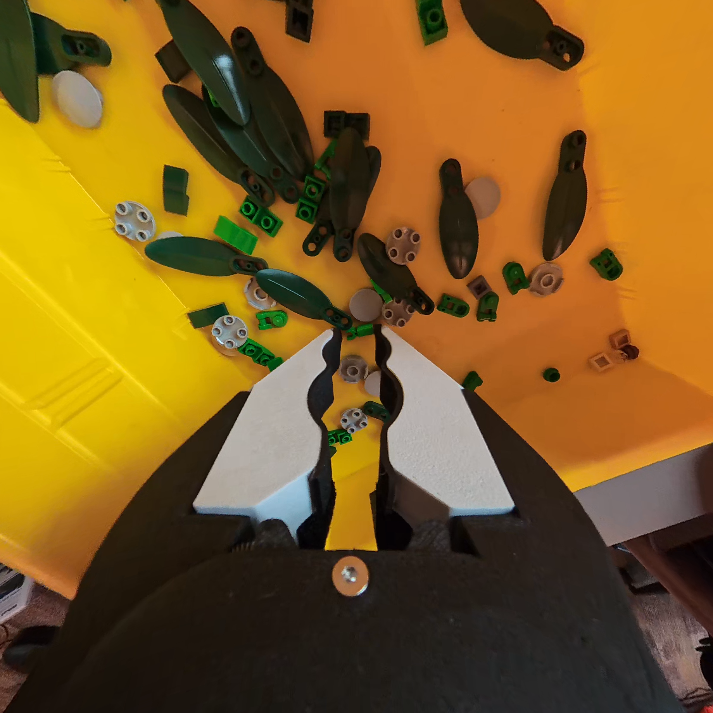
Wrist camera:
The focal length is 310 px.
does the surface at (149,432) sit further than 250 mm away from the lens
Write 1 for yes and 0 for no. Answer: 0
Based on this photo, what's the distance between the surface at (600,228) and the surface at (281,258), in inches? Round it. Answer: roughly 6 in
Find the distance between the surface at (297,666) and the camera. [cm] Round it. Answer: roughly 4 cm
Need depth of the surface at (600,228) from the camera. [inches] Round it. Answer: roughly 5 in
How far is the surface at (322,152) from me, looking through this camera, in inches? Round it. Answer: roughly 5 in
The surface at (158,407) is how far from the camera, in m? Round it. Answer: roughly 0.12 m
